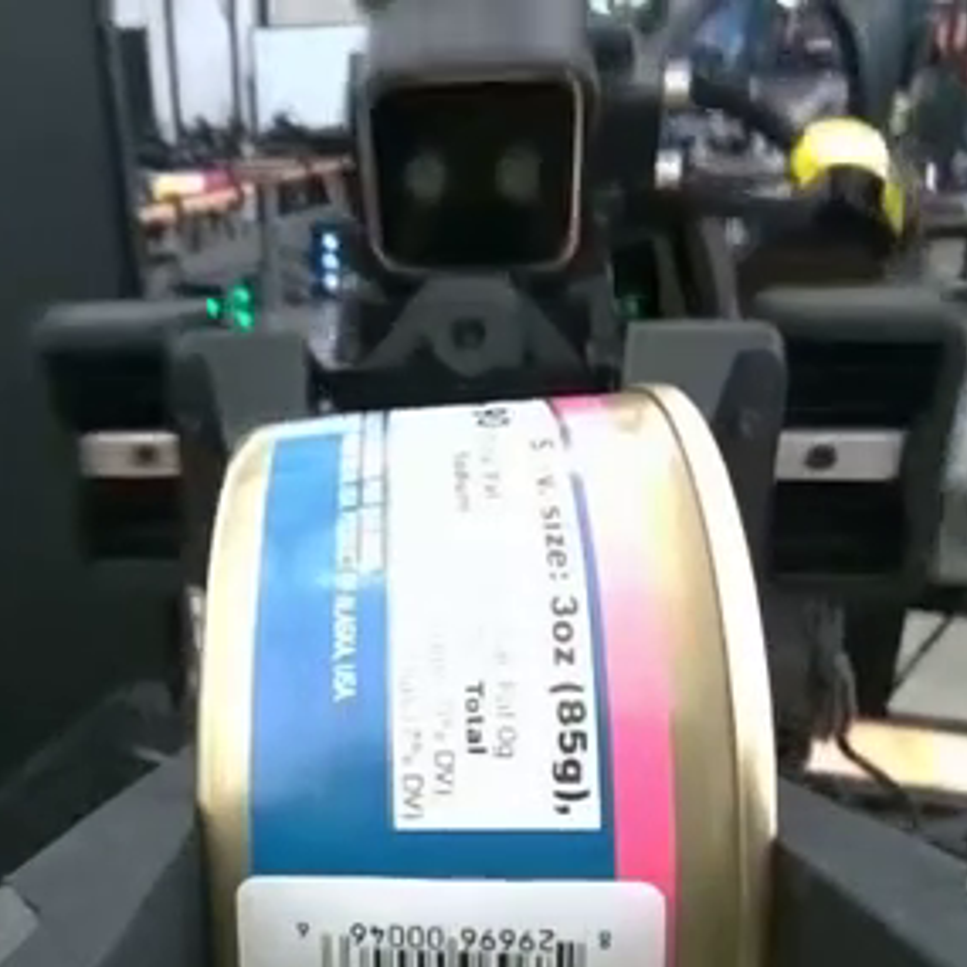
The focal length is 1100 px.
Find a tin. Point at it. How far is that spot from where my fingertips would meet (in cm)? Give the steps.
Where the fingertips would meet: at (452, 813), depth: about 11.0 cm
Tin: at (490, 700), depth: about 8.8 cm
Ahead = object depth - fingertip depth = 8.8 - 11.0 = -2.2 cm
Right of the fingertips: about 0.1 cm
Down from the fingertips: about -1.3 cm
Straight-line distance = sqrt(ahead^2 + right^2 + down^2) = sqrt((-2.2)^2 + 0.1^2 + (-1.3)^2) = 2.6 cm
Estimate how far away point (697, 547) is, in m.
0.091
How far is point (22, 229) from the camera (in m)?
1.744
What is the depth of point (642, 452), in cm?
9.9
